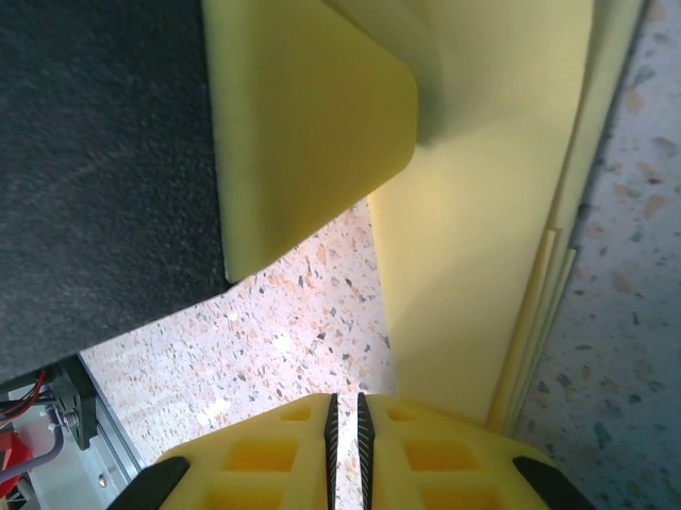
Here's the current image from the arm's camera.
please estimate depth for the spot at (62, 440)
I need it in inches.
That's 14.9 in.

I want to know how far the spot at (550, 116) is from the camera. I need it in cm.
It's about 6.3 cm away.

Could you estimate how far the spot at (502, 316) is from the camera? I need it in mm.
I'd say 74 mm.

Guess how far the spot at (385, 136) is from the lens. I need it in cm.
6.1 cm or so.

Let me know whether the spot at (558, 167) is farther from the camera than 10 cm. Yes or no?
no

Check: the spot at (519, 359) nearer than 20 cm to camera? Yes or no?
yes

